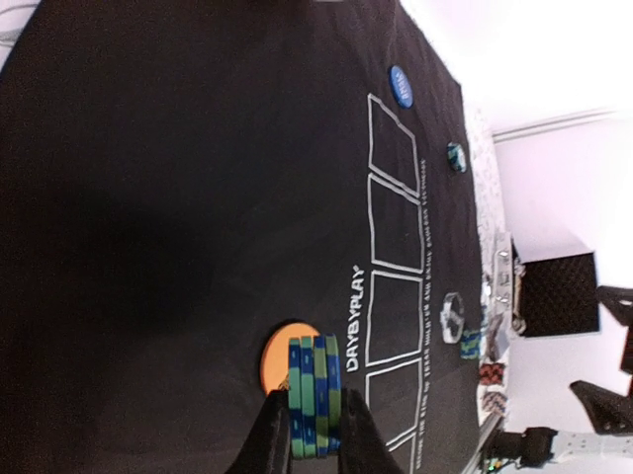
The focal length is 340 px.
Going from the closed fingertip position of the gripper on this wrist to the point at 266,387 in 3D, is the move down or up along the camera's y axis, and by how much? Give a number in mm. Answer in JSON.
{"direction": "down", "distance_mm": 26}

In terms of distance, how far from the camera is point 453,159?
439 millimetres

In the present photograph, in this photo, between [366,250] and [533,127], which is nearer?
[366,250]

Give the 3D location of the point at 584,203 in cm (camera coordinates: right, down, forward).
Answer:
(70.1, -7.5, 67.6)

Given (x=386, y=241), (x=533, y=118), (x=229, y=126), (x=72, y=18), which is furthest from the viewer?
(x=533, y=118)

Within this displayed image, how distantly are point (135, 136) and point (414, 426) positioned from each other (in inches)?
12.78

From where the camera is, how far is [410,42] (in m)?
0.402

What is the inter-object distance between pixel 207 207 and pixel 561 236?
35.03 inches

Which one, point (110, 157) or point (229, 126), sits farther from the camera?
point (229, 126)

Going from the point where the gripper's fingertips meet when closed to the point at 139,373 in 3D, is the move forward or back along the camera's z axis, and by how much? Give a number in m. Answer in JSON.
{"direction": "forward", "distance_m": 0.018}

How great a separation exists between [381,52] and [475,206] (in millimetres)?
320

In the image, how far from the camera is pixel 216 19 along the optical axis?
0.158 m

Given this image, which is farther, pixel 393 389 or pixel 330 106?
pixel 393 389

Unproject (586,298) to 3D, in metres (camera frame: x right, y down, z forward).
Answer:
(0.641, 0.155, 0.602)

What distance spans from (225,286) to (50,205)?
84 millimetres

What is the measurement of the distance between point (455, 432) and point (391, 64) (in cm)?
46.7

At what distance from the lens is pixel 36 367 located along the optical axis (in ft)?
0.270

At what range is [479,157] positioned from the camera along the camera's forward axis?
617 mm

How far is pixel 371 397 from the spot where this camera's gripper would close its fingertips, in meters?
0.158

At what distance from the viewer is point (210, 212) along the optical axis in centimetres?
14.8

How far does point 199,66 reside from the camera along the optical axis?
0.489 feet

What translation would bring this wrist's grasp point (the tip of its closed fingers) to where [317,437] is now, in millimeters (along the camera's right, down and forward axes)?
(1, 1, -18)

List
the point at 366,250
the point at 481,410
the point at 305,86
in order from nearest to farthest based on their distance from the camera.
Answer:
the point at 305,86, the point at 366,250, the point at 481,410

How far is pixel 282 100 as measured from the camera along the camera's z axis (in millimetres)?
193

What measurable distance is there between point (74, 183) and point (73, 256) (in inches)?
1.06

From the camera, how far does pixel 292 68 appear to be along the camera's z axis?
8.04 inches

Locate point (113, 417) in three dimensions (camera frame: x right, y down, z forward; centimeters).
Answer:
(-7.6, 7.1, 10.0)
